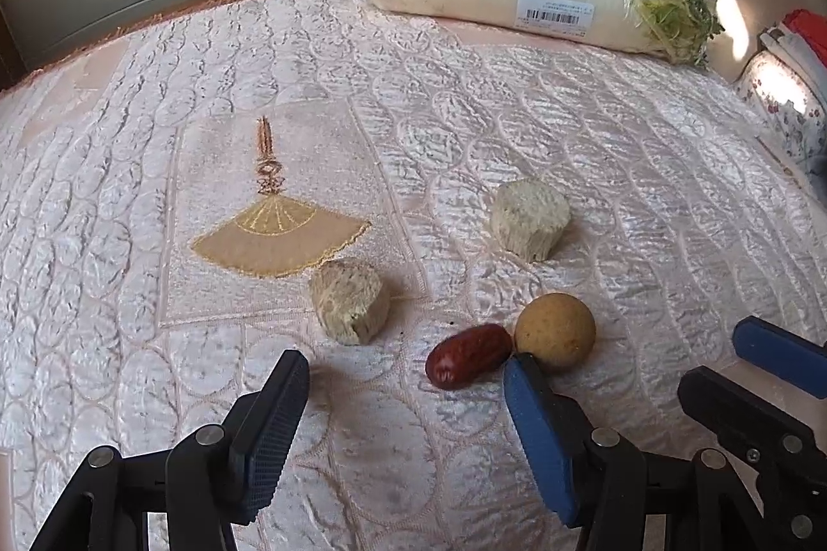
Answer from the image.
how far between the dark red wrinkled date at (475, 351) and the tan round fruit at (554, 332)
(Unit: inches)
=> 1.0 in.
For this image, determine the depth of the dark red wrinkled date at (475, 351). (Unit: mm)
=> 121 mm.
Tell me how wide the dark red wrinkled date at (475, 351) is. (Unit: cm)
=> 1.5 cm.
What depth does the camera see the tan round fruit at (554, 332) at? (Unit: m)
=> 0.118 m.
